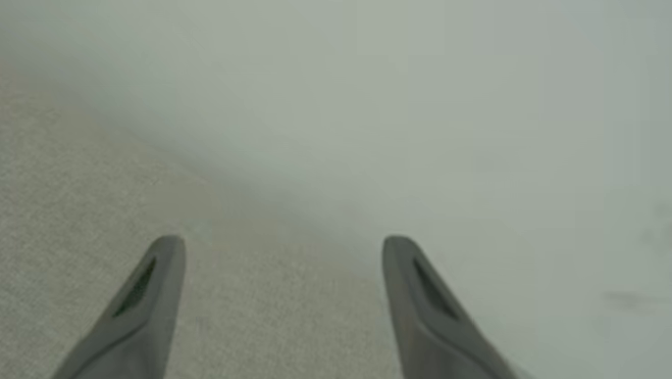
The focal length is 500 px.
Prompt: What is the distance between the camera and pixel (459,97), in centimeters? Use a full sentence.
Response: From the look of it, pixel (459,97) is 46.4 centimetres from the camera.

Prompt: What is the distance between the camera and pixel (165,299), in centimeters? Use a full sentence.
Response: From the look of it, pixel (165,299) is 8.8 centimetres from the camera.

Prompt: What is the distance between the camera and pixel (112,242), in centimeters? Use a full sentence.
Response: From the look of it, pixel (112,242) is 28.5 centimetres from the camera.

